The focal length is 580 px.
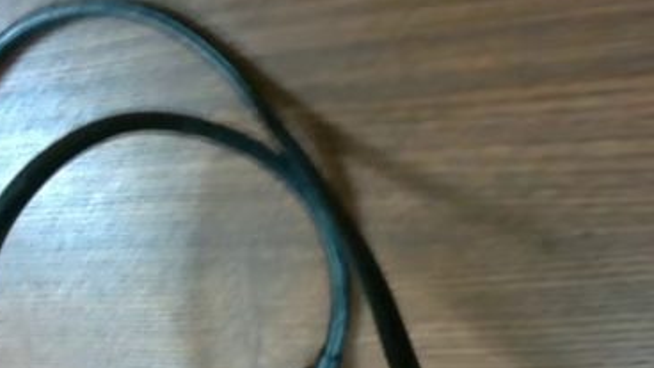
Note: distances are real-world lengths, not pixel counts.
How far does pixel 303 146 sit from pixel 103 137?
63mm

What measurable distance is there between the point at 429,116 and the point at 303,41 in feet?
0.132

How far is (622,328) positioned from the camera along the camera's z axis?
0.154 metres

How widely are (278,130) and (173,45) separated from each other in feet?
0.132

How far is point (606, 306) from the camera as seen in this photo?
0.154 meters

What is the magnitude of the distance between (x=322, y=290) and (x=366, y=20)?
77 millimetres

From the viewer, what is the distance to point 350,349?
0.555 ft

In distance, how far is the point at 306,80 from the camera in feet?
0.531

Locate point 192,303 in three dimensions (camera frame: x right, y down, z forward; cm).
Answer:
(-4.2, 3.7, 17.7)

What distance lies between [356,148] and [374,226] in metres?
0.023

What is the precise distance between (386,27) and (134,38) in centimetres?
7.4

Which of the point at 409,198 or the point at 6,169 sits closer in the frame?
the point at 409,198

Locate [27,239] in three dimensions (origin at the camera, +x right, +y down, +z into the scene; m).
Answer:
(-0.099, 0.018, 0.186)

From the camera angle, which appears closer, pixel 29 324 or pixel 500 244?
pixel 500 244

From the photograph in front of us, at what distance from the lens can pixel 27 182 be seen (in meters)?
0.182

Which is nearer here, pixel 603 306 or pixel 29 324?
pixel 603 306

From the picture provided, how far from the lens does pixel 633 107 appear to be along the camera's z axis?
0.147m

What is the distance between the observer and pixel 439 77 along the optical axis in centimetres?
15.5

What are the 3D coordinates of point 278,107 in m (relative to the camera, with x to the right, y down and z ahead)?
(-0.014, -0.021, 0.164)

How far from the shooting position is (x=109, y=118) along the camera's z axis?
0.175 metres

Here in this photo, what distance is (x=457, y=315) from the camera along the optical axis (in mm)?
162
